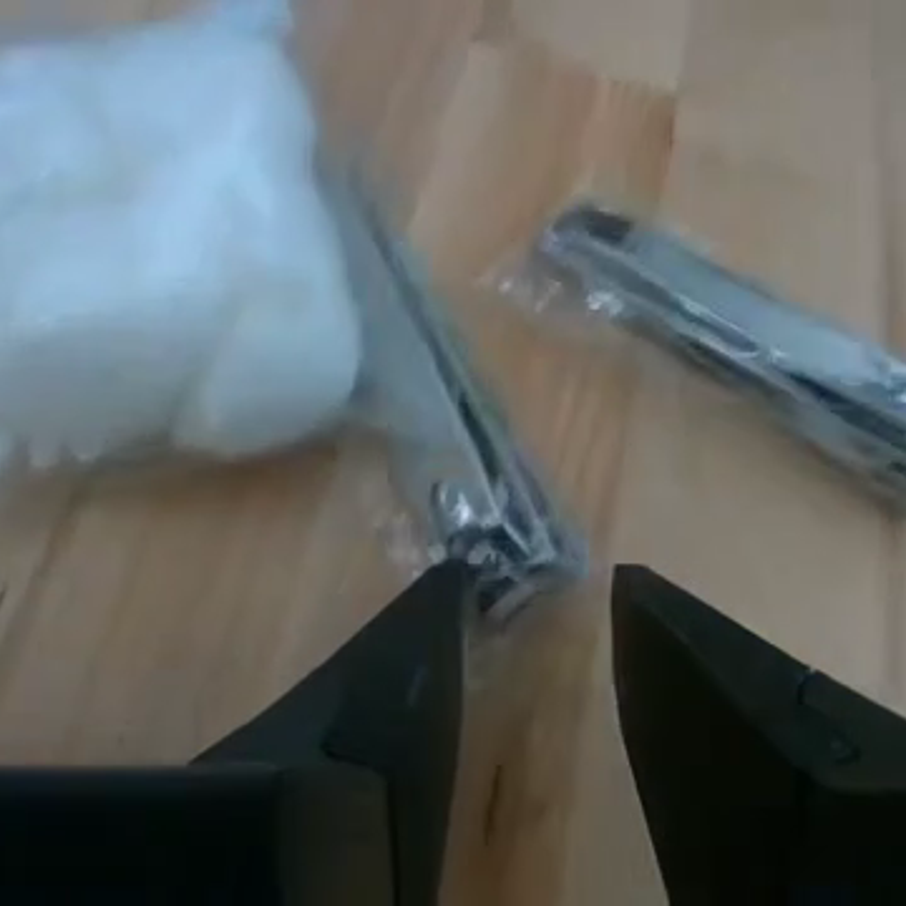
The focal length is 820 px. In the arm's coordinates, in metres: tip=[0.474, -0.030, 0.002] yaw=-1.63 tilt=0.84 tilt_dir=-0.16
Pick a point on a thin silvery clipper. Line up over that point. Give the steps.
Thin silvery clipper: pixel (466, 466)
Where the gripper would land: (538, 620)
Error right in the picture ≈ -0.010 m
Error up in the picture ≈ 0.021 m
Picture right, in the arm's axes = (cos(yaw), sin(yaw)) = (cos(-1.63), sin(-1.63)) = (-0.059, -0.998)
Picture up, in the arm's axes = (-sin(yaw), cos(yaw)) = (0.998, -0.059)
Move = error right × picture right + error up × picture up = -0.010 × (-0.059, -0.998) + 0.021 × (0.998, -0.059) = (0.022, 0.009) m
New position = tip + move = (0.474, -0.030) + (0.022, 0.009) = (0.496, -0.021) m
Distance to move = √(0.022² + 0.009²) = 0.024 m
Lined up before moving (within 0.02 m)? 0.024 ≥ 0.02, so no
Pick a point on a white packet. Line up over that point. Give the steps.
White packet: pixel (66, 278)
Where the gripper would land: (538, 620)
Error right in the picture ≈ -0.062 m
Error up in the picture ≈ 0.032 m
Picture right, in the arm's axes = (cos(yaw), sin(yaw)) = (cos(-1.63), sin(-1.63)) = (-0.059, -0.998)
Picture up, in the arm's axes = (-sin(yaw), cos(yaw)) = (0.998, -0.059)
Move = error right × picture right + error up × picture up = -0.062 × (-0.059, -0.998) + 0.032 × (0.998, -0.059) = (0.036, 0.060) m
New position = tip + move = (0.474, -0.030) + (0.036, 0.060) = (0.510, 0.030) m
Distance to move = √(0.036² + 0.060²) = 0.070 m
Lined up before moving (within 0.02 m)? 0.070 ≥ 0.02, so no
